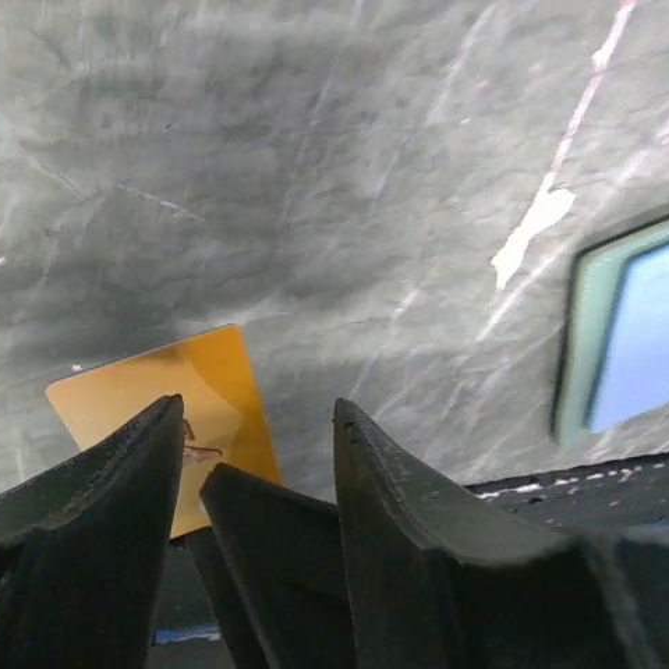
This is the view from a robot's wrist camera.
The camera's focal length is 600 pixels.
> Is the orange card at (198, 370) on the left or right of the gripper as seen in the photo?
left
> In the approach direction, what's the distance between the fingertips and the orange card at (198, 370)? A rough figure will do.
2 cm
